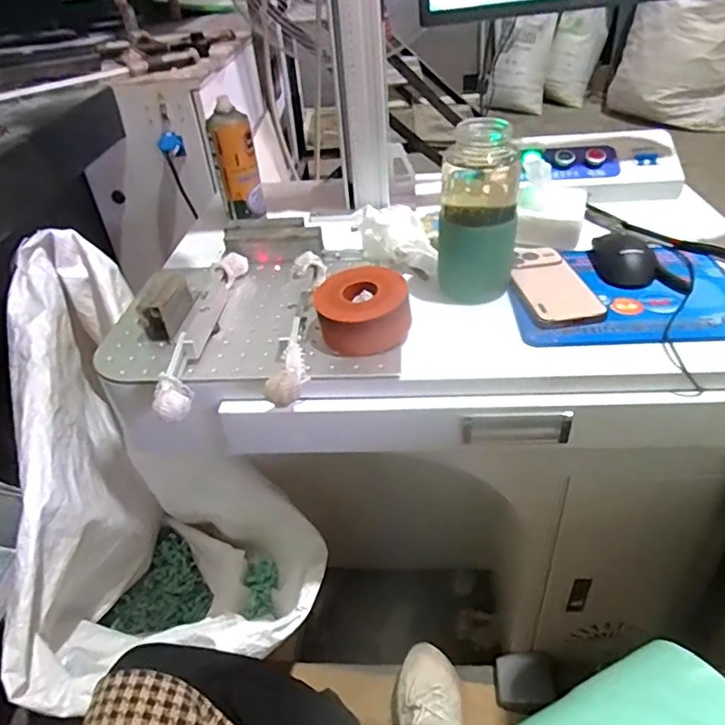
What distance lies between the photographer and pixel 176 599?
1035mm

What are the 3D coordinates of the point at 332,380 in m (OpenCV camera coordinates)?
(-0.030, 0.018, 0.557)

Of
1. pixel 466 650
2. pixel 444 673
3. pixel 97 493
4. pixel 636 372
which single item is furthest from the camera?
pixel 466 650

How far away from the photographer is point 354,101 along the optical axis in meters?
0.783

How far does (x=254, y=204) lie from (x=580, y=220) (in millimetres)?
476

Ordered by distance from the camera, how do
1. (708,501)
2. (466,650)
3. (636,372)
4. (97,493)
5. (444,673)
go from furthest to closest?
(466,650)
(97,493)
(444,673)
(708,501)
(636,372)

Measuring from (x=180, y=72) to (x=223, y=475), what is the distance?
40.84 inches

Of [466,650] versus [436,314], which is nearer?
[436,314]

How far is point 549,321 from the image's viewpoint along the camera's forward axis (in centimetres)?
60.0

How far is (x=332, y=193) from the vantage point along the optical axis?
982 millimetres

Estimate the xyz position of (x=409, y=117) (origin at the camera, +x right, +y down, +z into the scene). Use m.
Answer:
(0.203, -1.064, 2.433)

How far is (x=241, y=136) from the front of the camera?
808mm

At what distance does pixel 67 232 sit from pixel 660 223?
95.4 cm

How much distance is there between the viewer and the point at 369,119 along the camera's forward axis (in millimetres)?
804

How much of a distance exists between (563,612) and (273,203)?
780mm

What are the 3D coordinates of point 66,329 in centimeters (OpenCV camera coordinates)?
(-51.4, -5.8, 97.4)

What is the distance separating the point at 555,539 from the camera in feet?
2.284

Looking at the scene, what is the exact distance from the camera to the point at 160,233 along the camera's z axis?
156.7 cm

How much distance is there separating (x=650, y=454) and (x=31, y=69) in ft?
5.035

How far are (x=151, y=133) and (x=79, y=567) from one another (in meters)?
1.045

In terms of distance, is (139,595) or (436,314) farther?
(139,595)

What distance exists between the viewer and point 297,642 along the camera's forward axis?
3.305 ft

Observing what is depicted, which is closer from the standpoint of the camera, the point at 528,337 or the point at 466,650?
the point at 528,337
